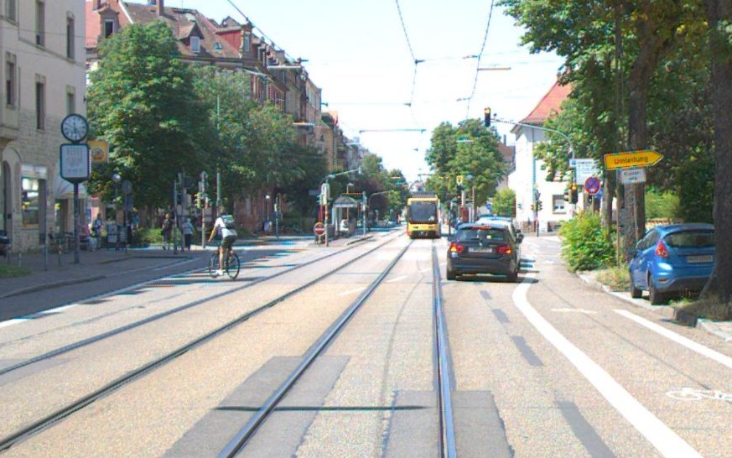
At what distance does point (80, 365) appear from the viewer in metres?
14.7

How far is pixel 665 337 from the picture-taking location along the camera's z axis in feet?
59.2

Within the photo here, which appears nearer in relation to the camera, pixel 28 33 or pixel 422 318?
pixel 422 318

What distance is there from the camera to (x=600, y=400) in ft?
37.4

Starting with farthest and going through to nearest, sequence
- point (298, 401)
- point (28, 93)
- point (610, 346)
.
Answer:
point (28, 93)
point (610, 346)
point (298, 401)

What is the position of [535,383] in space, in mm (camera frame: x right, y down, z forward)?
(1556, 1357, 12381)

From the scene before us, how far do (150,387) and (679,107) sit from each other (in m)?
32.2

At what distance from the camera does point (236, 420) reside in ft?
33.8

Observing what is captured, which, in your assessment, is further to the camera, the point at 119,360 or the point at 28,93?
the point at 28,93

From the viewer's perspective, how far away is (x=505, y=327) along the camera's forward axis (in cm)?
1908

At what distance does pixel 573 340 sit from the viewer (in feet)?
56.8

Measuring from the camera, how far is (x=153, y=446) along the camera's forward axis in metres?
9.28

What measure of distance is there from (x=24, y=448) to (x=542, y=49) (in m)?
35.8

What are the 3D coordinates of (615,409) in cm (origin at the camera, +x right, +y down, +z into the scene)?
(200, 139, 1080)

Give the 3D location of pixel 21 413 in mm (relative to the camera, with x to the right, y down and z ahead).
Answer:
(-2740, 1402, 11042)

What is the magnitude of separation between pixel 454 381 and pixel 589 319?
9040 millimetres

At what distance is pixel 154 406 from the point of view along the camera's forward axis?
11.3m

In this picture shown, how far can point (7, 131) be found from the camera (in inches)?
2038

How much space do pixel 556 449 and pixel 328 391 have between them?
3549 millimetres

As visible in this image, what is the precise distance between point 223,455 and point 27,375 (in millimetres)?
5454

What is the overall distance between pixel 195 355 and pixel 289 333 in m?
3.04

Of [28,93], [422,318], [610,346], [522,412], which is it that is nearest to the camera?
[522,412]

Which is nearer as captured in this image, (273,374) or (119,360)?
(273,374)
